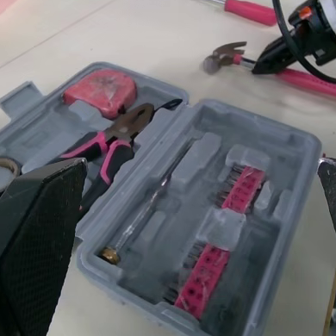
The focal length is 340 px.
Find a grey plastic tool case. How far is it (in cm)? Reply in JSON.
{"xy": [282, 154], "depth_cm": 29.2}
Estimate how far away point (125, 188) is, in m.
0.251
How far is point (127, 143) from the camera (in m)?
0.287
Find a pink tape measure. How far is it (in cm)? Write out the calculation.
Location: (100, 90)
Opposite edges: (77, 81), (133, 101)
Span in pixels = √((133 - 77)² + (101 - 81)²) = 59 px
Actual span ≈ 6.0 cm
Distance from the camera = focal length × actual span / span in pixels = 340 × 6.0 / 59 = 34.6 cm
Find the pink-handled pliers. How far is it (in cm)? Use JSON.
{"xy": [107, 144], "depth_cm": 29.0}
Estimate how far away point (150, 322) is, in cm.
19.8
